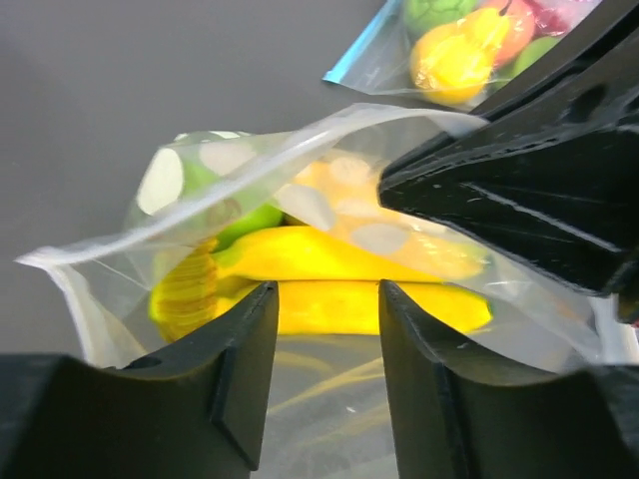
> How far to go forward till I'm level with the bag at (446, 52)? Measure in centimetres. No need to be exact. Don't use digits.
Twenty-six centimetres.
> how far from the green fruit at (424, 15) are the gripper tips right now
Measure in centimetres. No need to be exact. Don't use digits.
Thirty-three centimetres.
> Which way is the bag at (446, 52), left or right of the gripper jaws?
Right.
